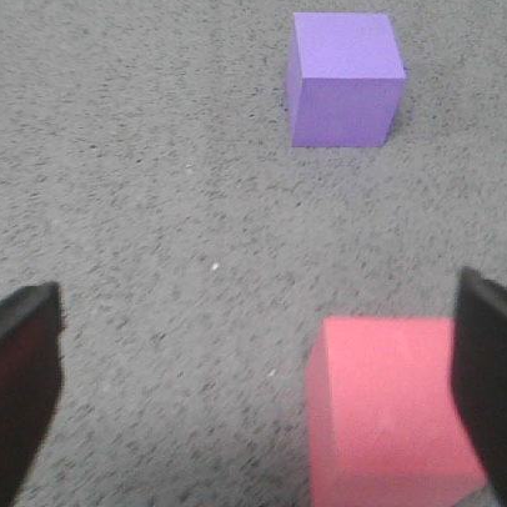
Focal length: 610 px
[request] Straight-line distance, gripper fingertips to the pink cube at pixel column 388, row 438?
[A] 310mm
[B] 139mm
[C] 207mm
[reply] B
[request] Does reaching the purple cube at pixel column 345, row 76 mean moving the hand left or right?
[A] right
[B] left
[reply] A
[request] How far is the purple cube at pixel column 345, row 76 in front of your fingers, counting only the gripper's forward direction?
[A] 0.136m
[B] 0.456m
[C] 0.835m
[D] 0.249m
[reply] D
